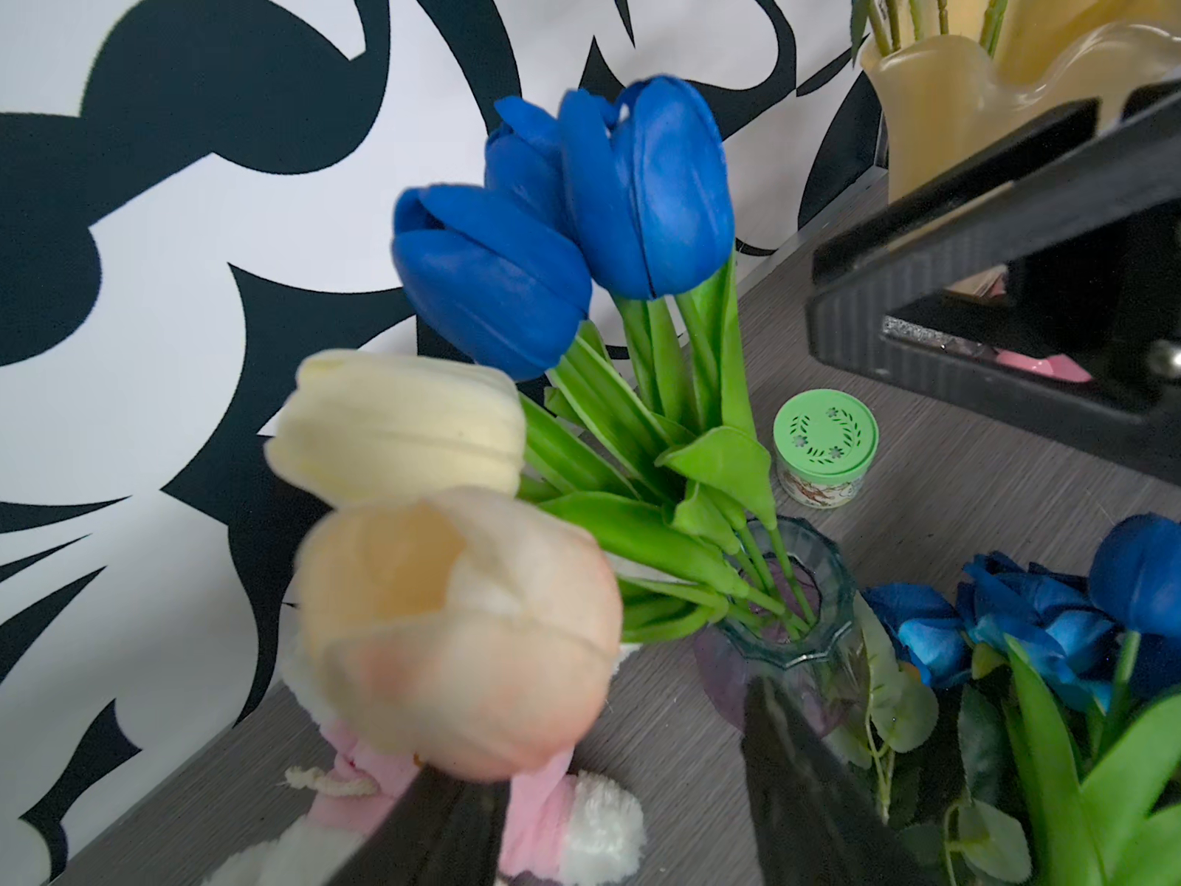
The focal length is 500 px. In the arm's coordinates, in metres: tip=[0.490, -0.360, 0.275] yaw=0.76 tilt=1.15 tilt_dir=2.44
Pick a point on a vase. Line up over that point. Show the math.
Vase: at (810, 662)
Going straight down, the gripper lands at: (620, 706)
Gap right in the picture ≈ 0.048 m
Gap up in the picture ≈ 0.033 m
Picture right, in the arm's axes = (cos(yaw), sin(yaw)) = (cos(0.76), sin(0.76)) = (0.725, 0.689)
Picture up, in the arm's axes = (-sin(yaw), cos(yaw)) = (-0.689, 0.725)
Move = gap right * picture right + gap up * picture up = 0.048 * (0.725, 0.689) + 0.033 * (-0.689, 0.725) = (0.012, 0.057) m
New position = tip + move = (0.490, -0.360) + (0.012, 0.057) = (0.502, -0.303) m
Distance to move = sqrt(0.012^2 + 0.057^2) = 0.058 m
Already lined up (within 0.02 m)? 0.058 >= 0.02, so no
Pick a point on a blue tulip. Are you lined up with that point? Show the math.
Blue tulip: at (643, 152)
Going straight down, the gripper lands at: (620, 706)
Gap right in the picture ≈ 0.019 m
Gap up in the picture ≈ 0.074 m
Picture right, in the arm's axes = (cos(yaw), sin(yaw)) = (cos(0.76), sin(0.76)) = (0.725, 0.689)
Picture up, in the arm's axes = (-sin(yaw), cos(yaw)) = (-0.689, 0.725)
Move = gap right * picture right + gap up * picture up = 0.019 * (0.725, 0.689) + 0.074 * (-0.689, 0.725) = (-0.037, 0.067) m
New position = tip + move = (0.490, -0.360) + (-0.037, 0.067) = (0.453, -0.293) m
Distance to move = sqrt((-0.037)^2 + 0.067^2) = 0.077 m
Lined up (within 0.02 m)? 0.077 >= 0.02, so no
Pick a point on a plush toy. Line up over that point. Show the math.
Plush toy: at (574, 832)
Going straight down, the gripper lands at: (620, 706)
Gap right in the picture ≈ -0.076 m
Gap up in the picture ≈ -0.016 m
Picture right, in the arm's axes = (cos(yaw), sin(yaw)) = (cos(0.76), sin(0.76)) = (0.725, 0.689)
Picture up, in the arm's axes = (-sin(yaw), cos(yaw)) = (-0.689, 0.725)
Move = gap right * picture right + gap up * picture up = -0.076 * (0.725, 0.689) + (-0.016) * (-0.689, 0.725) = (-0.044, -0.064) m
New position = tip + move = (0.490, -0.360) + (-0.044, -0.064) = (0.446, -0.424) m
Distance to move = sqrt((-0.044)^2 + (-0.064)^2) = 0.078 m
Already lined up (within 0.02 m)? 0.078 >= 0.02, so no
